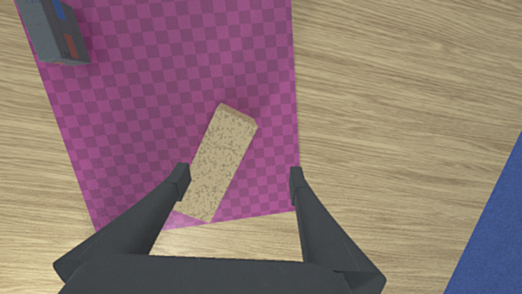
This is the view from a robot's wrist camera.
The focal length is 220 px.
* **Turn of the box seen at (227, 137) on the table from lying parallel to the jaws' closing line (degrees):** 65
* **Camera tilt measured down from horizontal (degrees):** 74
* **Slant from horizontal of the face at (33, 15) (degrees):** 0
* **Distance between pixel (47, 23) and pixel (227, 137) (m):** 0.200
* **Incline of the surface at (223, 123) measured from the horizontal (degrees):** 0
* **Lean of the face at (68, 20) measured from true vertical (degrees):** 0
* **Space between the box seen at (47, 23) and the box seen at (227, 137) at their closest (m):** 0.156
